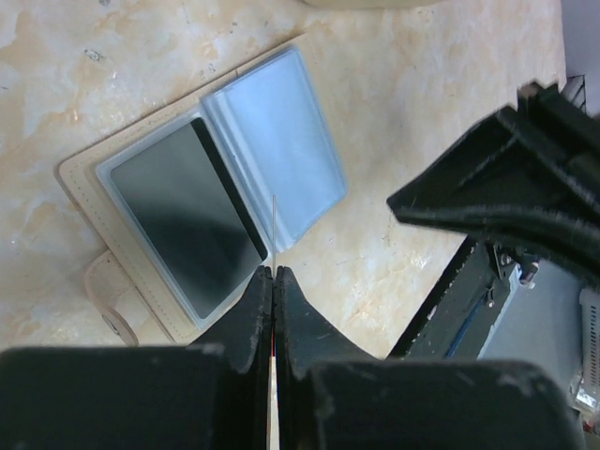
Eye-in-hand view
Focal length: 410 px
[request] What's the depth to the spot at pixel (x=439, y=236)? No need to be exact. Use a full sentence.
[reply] The spot at pixel (x=439, y=236) lies at roughly 39 centimetres from the camera.
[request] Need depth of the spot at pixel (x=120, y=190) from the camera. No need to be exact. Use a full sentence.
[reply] Along the camera's viewing axis, the spot at pixel (x=120, y=190) is 17 centimetres out.
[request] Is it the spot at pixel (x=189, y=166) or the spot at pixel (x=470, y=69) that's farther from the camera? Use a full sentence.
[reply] Of the spot at pixel (x=189, y=166) and the spot at pixel (x=470, y=69), the one sitting further away is the spot at pixel (x=470, y=69).
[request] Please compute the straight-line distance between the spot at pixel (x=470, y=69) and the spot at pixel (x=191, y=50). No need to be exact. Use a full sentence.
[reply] The direct distance between the spot at pixel (x=470, y=69) and the spot at pixel (x=191, y=50) works out to 31 centimetres.
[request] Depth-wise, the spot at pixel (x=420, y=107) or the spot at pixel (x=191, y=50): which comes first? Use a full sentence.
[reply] Between the spot at pixel (x=420, y=107) and the spot at pixel (x=191, y=50), the one closer to the camera is the spot at pixel (x=191, y=50).
